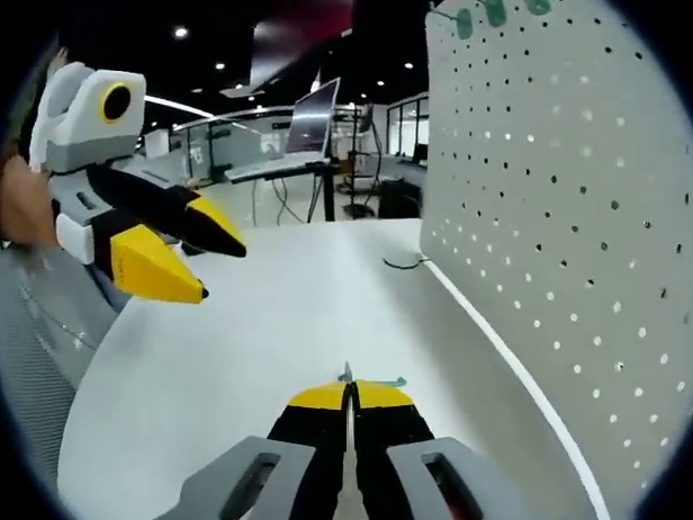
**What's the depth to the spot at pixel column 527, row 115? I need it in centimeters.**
Roughly 11.4 centimeters

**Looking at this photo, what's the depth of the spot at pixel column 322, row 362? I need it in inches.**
Roughly 6.8 inches

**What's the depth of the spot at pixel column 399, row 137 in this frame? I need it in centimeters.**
Roughly 504.7 centimeters

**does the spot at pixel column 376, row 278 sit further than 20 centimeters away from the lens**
Yes

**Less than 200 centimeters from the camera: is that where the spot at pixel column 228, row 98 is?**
No

